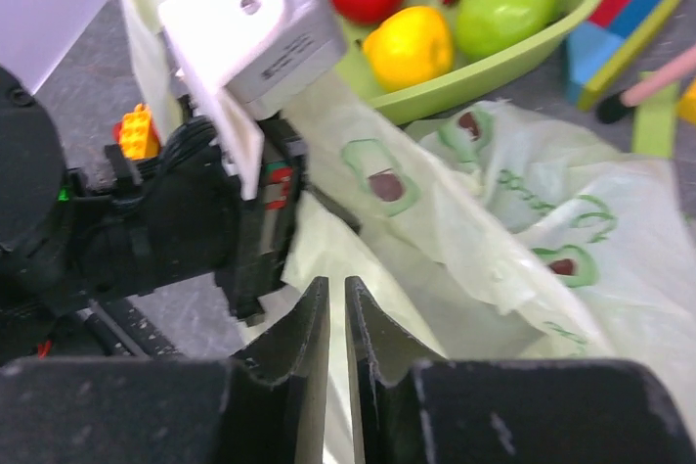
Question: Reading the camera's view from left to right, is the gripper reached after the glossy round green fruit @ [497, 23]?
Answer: No.

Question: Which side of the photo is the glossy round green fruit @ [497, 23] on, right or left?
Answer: Right.

